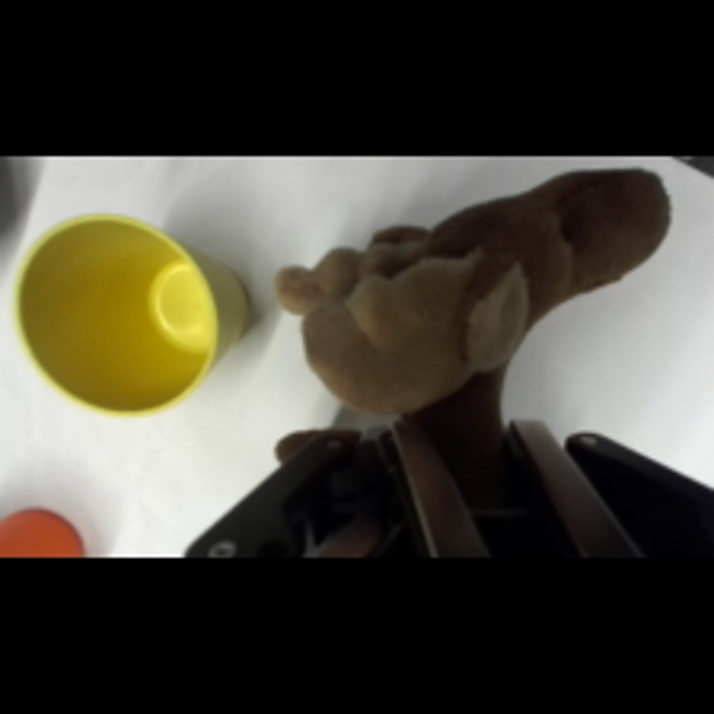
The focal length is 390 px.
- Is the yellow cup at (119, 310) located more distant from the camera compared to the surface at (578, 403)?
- No.
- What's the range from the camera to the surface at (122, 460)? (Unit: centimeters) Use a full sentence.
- From where the picture was taken, the surface at (122, 460) is about 23.9 centimeters away.
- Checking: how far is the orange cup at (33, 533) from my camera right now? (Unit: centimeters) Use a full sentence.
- The z-distance from the camera to the orange cup at (33, 533) is 22.9 centimeters.
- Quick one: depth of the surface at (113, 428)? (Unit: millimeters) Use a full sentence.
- The surface at (113, 428) sits 235 millimeters from the camera.
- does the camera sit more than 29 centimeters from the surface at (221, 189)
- No.
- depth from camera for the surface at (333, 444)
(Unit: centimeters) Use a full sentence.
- Measured from the camera, the surface at (333, 444) is 11.0 centimeters away.
